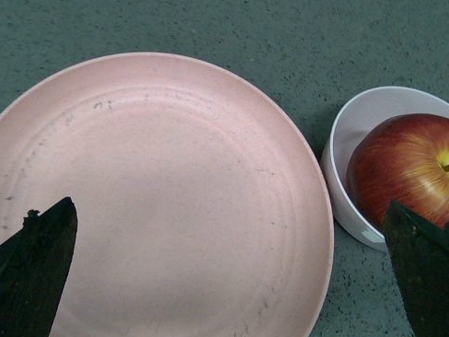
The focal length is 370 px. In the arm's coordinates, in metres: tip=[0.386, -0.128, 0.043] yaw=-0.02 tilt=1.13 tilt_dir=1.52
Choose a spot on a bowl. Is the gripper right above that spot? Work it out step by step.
Bowl: at (368, 109)
Spot straight below the gripper: (186, 310)
Error right in the image ≈ 0.125 m
Error up in the image ≈ 0.130 m
Image right, in the arm's axes = (cos(yaw), sin(yaw)) = (cos(-0.02), sin(-0.02)) = (1.000, -0.020)
Image up, in the arm's axes = (-sin(yaw), cos(yaw)) = (0.020, 1.000)
Move = error right × image right + error up × image up = 0.125 × (1.000, -0.020) + 0.130 × (0.020, 1.000) = (0.128, 0.128) m
New position = tip + move = (0.386, -0.128) + (0.128, 0.128) = (0.514, 0.000) m
Length of the move = √(0.128² + 0.128²) = 0.181 m
Lined up (within 0.02 m)? 0.181 ≥ 0.02, so no
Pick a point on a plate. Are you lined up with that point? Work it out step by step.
Plate: at (191, 180)
Spot straight below the gripper: (186, 310)
Error right in the image ≈ 0.001 m
Error up in the image ≈ 0.081 m
Image right, in the arm's axes = (cos(yaw), sin(yaw)) = (cos(-0.02), sin(-0.02)) = (1.000, -0.020)
Image up, in the arm's axes = (-sin(yaw), cos(yaw)) = (0.020, 1.000)
Move = error right × image right + error up × image up = 0.001 × (1.000, -0.020) + 0.081 × (0.020, 1.000) = (0.003, 0.081) m
New position = tip + move = (0.386, -0.128) + (0.003, 0.081) = (0.389, -0.047) m
Length of the move = √(0.003² + 0.081²) = 0.081 m
Lined up (within 0.02 m)? 0.081 ≥ 0.02, so no
